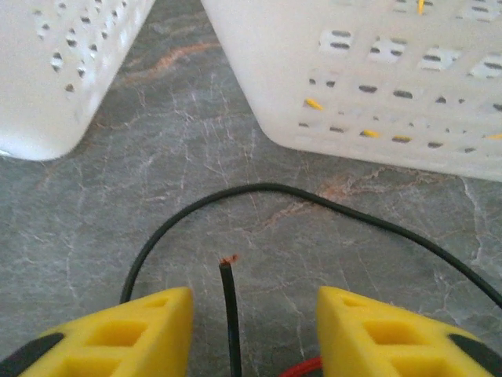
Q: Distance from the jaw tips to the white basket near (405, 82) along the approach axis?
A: around 5 mm
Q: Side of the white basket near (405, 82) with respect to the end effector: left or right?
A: right
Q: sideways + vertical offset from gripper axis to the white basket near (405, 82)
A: right 35 mm, up 63 mm
